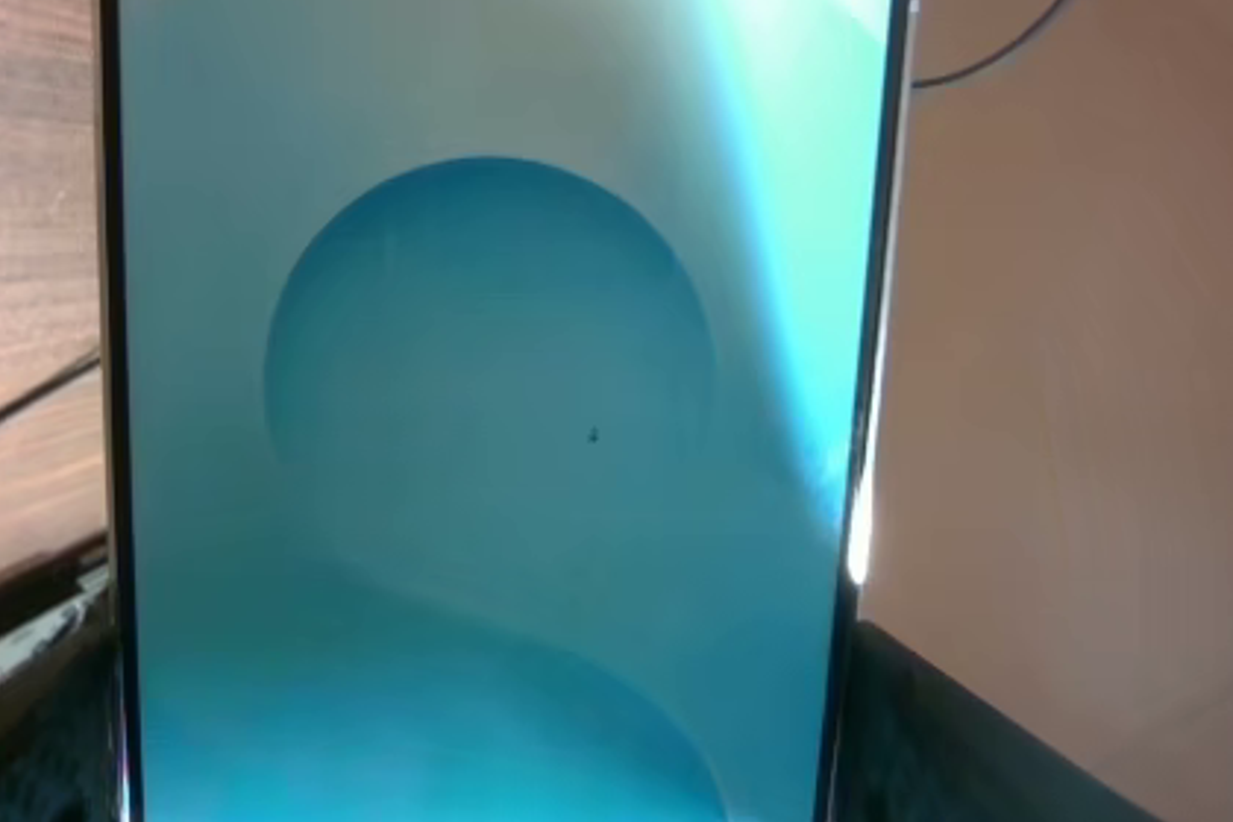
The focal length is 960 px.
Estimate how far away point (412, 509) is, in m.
0.088
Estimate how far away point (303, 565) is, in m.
0.089
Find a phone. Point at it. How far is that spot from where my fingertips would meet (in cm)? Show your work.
Where the fingertips would meet: at (467, 674), depth ≈ 9.5 cm
Phone: at (506, 71), depth ≈ 8.2 cm
Ahead = object depth − fingertip depth = 8.2 − 9.5 = -1.3 cm
Right of the fingertips ≈ 0.3 cm
Down from the fingertips ≈ -5.7 cm
Distance = √(ahead² + right² + down²) = √((-1.3)² + 0.3² + (-5.7)²) = 5.9 cm
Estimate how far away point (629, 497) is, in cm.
8.8
